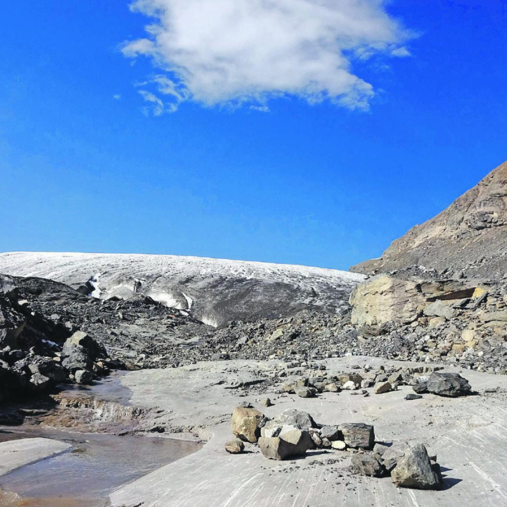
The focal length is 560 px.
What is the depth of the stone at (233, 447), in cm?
671.1
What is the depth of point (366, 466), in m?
5.211
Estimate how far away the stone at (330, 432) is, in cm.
621.5
